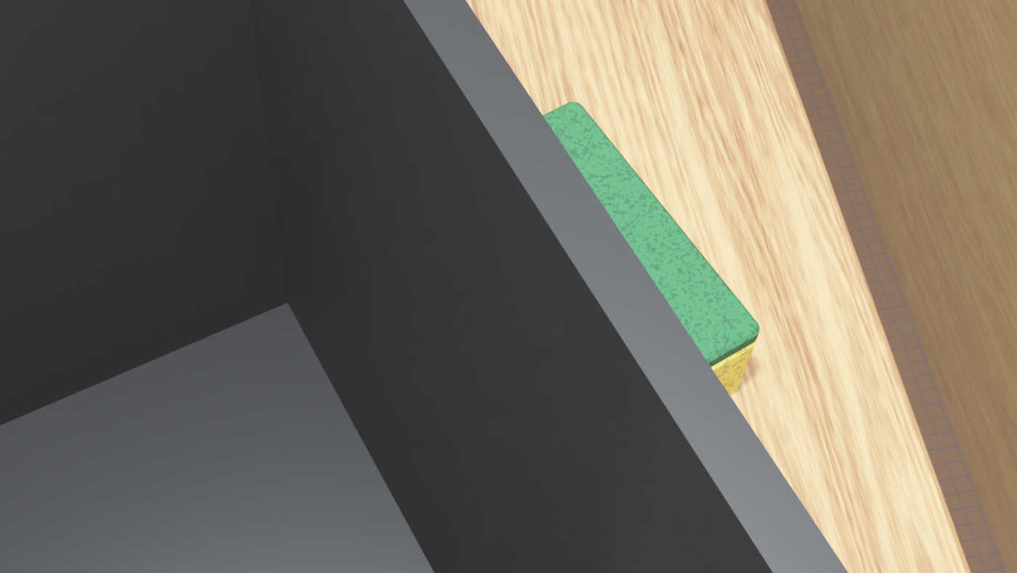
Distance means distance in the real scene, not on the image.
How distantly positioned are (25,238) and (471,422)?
130 millimetres

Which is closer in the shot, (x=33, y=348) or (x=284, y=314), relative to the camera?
(x=33, y=348)

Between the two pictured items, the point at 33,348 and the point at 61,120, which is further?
the point at 33,348

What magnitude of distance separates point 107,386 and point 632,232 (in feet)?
0.51

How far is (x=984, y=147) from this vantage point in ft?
3.84

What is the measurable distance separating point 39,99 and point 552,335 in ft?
0.51

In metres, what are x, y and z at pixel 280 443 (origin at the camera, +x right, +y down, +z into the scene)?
(-0.063, 0.044, 0.470)

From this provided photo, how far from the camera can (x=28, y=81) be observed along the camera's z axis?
0.36 m

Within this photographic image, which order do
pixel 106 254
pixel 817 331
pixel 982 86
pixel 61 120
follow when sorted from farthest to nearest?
pixel 982 86
pixel 817 331
pixel 106 254
pixel 61 120

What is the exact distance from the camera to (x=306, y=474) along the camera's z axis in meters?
0.47

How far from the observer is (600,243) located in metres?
0.25

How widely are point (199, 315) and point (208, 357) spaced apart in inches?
0.57

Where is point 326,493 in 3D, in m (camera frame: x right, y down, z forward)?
(-0.050, 0.057, 0.463)

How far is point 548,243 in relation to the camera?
25.6 centimetres

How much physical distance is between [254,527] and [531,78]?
17.5 cm

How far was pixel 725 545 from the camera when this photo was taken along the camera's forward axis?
0.24 metres

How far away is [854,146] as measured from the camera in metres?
1.42

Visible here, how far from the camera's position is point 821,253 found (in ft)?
1.69

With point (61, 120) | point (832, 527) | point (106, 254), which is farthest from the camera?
point (832, 527)

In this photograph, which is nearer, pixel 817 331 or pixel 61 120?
pixel 61 120

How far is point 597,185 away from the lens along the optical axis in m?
0.48

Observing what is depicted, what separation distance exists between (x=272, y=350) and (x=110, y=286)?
0.06 meters

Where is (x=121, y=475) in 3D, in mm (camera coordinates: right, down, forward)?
(-106, 52, 463)
